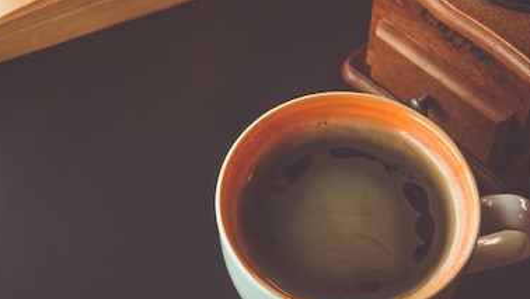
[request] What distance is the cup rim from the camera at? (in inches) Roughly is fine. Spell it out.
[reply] Twenty-two inches.
